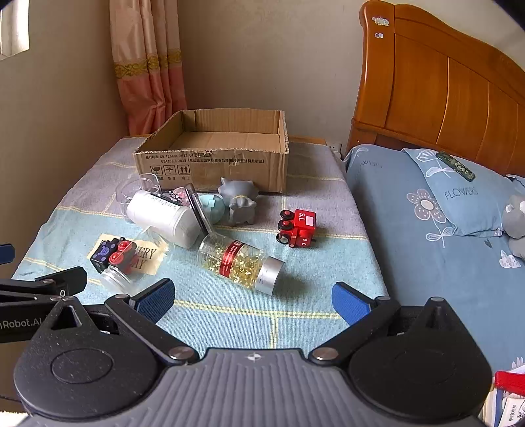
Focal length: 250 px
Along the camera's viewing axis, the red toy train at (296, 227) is 12.5 inches out.
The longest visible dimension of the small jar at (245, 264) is 3.6 inches.
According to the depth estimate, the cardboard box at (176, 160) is 14.4 inches from the camera.
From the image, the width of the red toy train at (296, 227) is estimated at 2.0 inches.
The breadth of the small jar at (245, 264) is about 1.7 inches.
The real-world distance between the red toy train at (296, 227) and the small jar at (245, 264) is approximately 3.8 inches.
